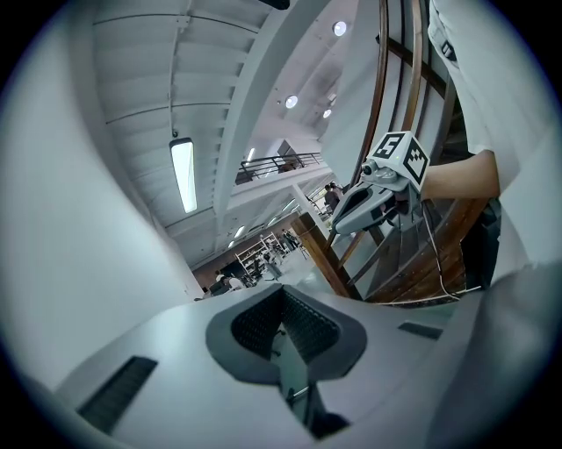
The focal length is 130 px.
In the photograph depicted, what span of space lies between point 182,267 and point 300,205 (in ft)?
11.263

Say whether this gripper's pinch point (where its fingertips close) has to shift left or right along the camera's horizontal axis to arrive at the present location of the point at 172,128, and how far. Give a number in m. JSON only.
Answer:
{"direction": "left", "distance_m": 0.983}

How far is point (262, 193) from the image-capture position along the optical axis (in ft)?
11.043

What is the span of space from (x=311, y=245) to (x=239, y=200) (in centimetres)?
230.3

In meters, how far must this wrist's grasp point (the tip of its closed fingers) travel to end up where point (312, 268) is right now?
3.562

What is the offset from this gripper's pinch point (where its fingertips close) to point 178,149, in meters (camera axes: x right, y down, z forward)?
(-0.782, -0.602, 0.679)

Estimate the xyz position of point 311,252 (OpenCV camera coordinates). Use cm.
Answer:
(28.8, 28.8, 119.7)

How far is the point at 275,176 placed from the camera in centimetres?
370.4

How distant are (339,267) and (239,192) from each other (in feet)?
8.709

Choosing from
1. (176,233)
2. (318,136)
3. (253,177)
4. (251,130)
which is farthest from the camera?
(318,136)

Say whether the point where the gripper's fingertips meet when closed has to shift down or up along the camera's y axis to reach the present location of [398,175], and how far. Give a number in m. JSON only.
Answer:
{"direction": "up", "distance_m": 0.123}

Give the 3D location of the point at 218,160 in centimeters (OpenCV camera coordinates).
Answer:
(-85.1, -83.0, 162.9)

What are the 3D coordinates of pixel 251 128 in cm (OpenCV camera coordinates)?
(-30.8, -99.7, 123.3)

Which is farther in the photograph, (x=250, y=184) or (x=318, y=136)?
(x=318, y=136)

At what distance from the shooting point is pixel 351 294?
1.097 metres

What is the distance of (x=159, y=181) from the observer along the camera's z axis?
122.4 cm

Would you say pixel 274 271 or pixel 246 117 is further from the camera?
pixel 274 271

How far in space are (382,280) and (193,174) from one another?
212.4 centimetres

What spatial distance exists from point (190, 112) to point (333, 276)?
1.991 m

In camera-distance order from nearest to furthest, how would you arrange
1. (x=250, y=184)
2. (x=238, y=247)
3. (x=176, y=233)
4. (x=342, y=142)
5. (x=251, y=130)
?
1. (x=251, y=130)
2. (x=342, y=142)
3. (x=176, y=233)
4. (x=250, y=184)
5. (x=238, y=247)

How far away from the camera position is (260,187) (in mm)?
3393

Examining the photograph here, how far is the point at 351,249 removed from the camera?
3.148ft

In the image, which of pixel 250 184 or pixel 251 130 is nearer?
pixel 251 130

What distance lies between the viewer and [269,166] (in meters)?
4.276

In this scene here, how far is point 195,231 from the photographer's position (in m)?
3.176

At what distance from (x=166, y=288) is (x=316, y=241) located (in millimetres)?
1300

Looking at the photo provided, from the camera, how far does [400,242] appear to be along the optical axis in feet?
3.802
